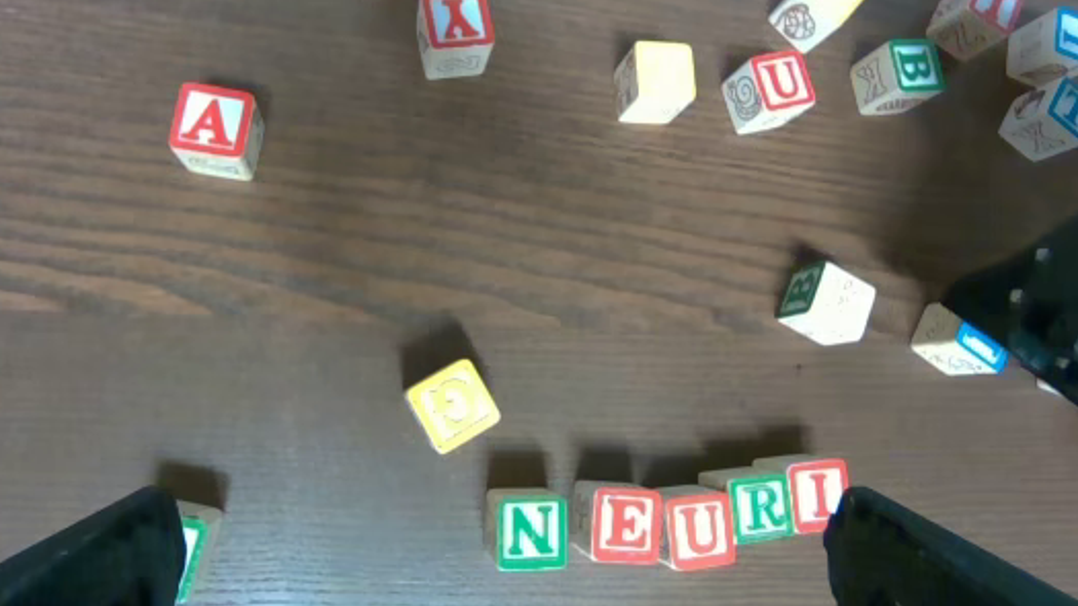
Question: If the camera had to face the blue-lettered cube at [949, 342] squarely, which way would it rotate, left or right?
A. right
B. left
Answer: A.

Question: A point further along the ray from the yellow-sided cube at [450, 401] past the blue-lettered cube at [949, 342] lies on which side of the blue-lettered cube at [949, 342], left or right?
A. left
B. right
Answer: B.

